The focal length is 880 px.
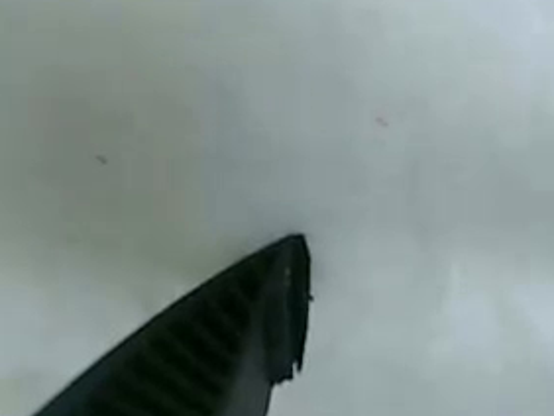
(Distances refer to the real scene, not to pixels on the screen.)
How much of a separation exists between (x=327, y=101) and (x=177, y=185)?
0.086ft

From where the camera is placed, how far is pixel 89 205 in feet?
0.441

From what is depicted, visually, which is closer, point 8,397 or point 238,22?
point 238,22

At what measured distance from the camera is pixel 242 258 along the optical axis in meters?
0.136

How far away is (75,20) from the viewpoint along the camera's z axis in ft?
0.387

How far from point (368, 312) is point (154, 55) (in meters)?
0.052

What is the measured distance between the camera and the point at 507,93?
4.54 inches

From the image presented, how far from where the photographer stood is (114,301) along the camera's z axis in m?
0.144

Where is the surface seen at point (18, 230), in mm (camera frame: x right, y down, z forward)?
(-39, 3, 139)

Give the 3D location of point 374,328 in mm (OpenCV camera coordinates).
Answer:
(15, 19, 141)

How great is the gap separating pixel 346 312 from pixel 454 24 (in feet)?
0.167

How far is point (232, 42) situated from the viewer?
4.60 inches

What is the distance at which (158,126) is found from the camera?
0.125 meters

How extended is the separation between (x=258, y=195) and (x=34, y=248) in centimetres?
3.7

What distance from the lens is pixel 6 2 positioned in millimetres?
118

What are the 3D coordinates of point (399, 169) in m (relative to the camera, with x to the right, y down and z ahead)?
(0.017, -0.005, 0.124)

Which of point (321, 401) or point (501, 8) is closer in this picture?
point (501, 8)

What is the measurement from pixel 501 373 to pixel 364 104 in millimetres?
53

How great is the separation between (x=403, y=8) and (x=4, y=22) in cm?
5.2

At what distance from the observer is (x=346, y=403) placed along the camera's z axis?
0.150 metres
